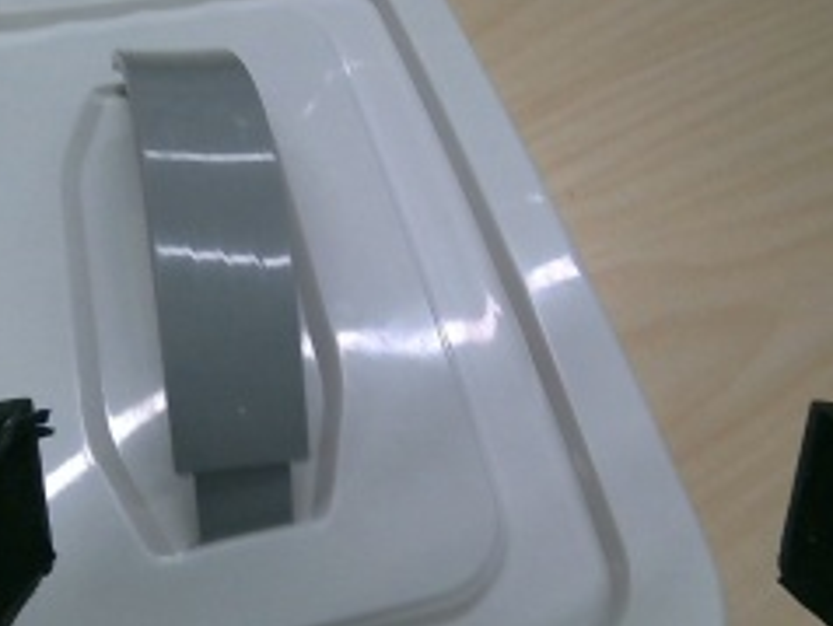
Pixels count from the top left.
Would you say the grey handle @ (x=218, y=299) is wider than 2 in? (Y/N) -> N
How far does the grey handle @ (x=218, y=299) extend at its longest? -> Looks like 3.7 in.
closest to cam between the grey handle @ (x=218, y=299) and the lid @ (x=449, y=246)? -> The closer one is the grey handle.
